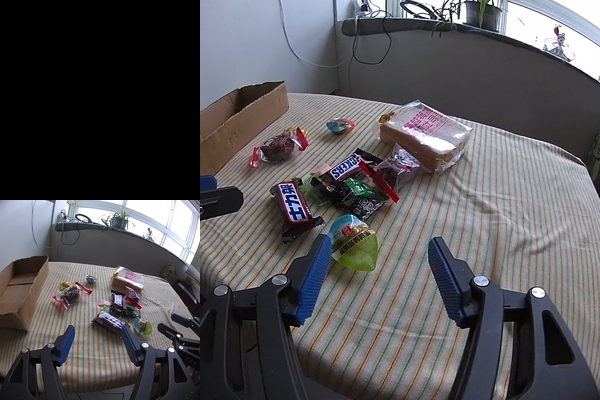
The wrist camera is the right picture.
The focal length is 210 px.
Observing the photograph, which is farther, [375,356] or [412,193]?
[412,193]

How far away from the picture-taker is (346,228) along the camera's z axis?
0.530 ft

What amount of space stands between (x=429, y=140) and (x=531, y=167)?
0.172 m

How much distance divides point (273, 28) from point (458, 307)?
2.324ft

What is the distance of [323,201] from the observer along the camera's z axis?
19.7 cm

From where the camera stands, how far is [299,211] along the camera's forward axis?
17.0cm

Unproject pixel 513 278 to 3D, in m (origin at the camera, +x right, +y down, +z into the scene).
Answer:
(0.104, 0.072, 0.158)

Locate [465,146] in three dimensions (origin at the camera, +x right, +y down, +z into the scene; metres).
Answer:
(0.089, -0.070, 0.266)

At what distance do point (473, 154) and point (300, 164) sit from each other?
0.784 feet

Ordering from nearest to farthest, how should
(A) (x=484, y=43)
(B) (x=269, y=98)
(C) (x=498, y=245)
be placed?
(C) (x=498, y=245)
(B) (x=269, y=98)
(A) (x=484, y=43)

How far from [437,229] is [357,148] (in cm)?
15.8

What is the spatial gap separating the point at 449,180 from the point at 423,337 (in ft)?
0.560

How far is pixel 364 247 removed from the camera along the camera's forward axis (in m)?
0.155

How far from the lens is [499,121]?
65.6 centimetres

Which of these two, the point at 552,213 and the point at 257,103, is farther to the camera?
the point at 257,103

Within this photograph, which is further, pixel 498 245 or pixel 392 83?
pixel 392 83

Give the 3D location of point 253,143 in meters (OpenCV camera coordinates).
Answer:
(-0.240, -0.093, 0.273)

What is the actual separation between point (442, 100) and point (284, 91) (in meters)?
0.541

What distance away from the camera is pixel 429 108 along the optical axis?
0.874ft

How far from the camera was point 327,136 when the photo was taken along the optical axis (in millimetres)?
290

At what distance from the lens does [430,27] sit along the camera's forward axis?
508 mm

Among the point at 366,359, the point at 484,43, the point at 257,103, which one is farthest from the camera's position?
the point at 484,43

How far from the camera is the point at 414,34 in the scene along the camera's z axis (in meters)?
0.542
